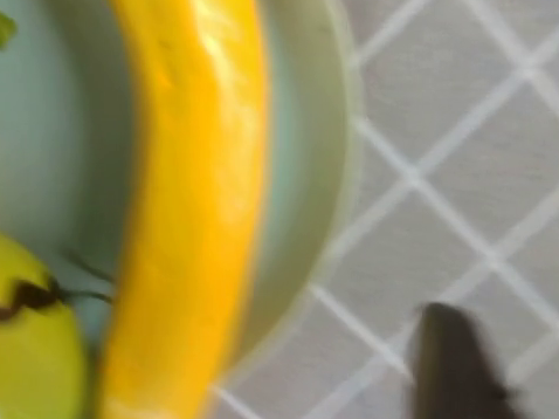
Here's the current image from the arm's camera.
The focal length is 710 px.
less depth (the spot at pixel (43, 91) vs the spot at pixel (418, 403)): The spot at pixel (418, 403).
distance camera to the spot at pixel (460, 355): 9.2cm.
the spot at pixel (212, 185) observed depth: 15.9cm.
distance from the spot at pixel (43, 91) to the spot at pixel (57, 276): 5.4cm.
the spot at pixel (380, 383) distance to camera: 23.7cm.
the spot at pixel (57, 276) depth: 21.2cm.
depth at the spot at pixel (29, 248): 20.9cm.
